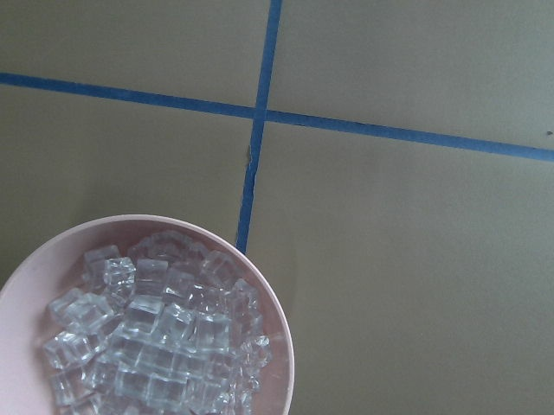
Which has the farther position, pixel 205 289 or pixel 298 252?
pixel 298 252

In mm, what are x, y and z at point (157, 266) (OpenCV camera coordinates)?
(-91, 46, 304)

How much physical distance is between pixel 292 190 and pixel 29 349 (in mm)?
237

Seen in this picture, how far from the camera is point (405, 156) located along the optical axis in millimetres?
360

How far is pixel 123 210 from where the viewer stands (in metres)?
0.35

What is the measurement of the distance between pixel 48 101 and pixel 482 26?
0.39 m

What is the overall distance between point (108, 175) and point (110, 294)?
0.362 ft

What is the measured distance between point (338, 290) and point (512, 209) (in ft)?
0.57

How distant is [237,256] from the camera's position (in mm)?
263

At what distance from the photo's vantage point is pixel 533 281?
36.2cm

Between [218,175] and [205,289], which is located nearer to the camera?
[205,289]

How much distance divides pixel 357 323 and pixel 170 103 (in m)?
0.26

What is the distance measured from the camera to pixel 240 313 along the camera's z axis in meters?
0.31

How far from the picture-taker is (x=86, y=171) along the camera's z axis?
35.3 centimetres

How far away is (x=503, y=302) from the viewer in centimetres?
36.2

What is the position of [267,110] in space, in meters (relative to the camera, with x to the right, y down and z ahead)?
(-0.010, -0.086, 0.357)

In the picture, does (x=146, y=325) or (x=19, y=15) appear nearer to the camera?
(x=146, y=325)

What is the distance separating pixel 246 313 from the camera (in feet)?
1.03

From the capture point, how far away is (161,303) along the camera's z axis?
0.30 meters

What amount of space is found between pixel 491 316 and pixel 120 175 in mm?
355

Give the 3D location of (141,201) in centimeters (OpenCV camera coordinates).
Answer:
(-12.1, -0.5, 35.4)
